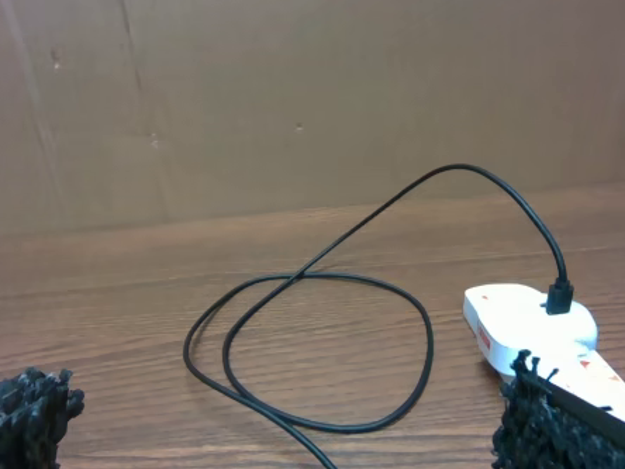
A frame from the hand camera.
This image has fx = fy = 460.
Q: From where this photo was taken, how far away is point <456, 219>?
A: 57.7 centimetres from the camera.
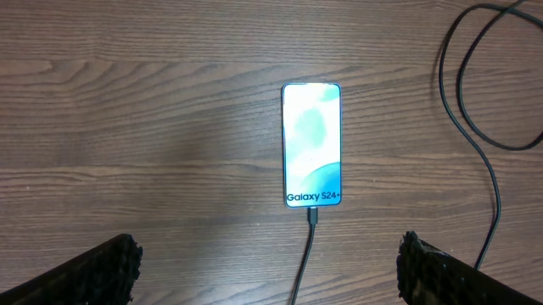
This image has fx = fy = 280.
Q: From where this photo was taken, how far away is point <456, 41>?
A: 37.9 centimetres from the camera.
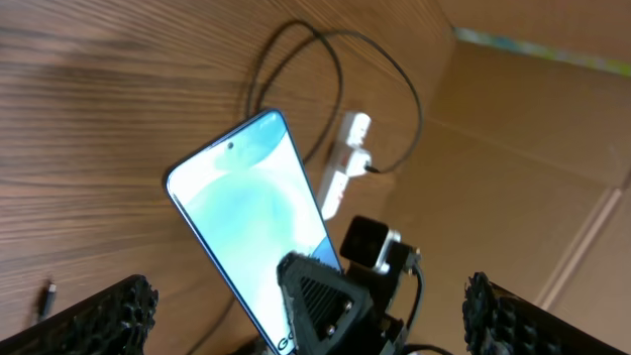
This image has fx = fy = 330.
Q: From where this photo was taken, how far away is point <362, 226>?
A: 28.9 centimetres from the camera.
